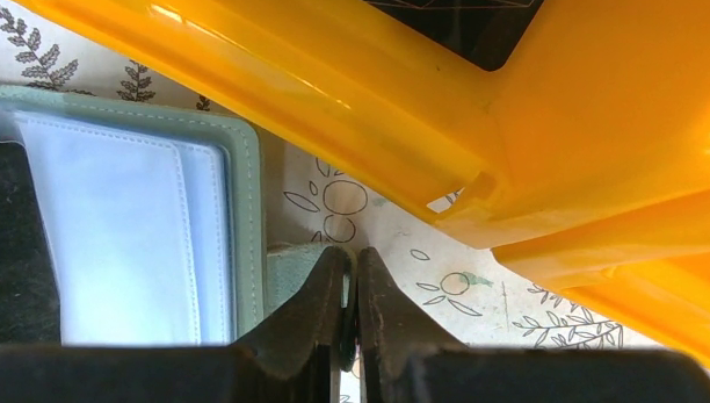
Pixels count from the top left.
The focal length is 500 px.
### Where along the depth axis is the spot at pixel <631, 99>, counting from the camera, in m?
0.069 m

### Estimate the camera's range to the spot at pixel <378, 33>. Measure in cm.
11.2 cm

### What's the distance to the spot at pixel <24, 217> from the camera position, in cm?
14.2 cm

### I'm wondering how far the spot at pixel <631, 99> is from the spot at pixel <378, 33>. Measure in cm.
5.9 cm

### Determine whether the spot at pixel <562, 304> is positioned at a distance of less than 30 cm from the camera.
Yes

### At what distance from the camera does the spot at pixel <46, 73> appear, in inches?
5.5 in

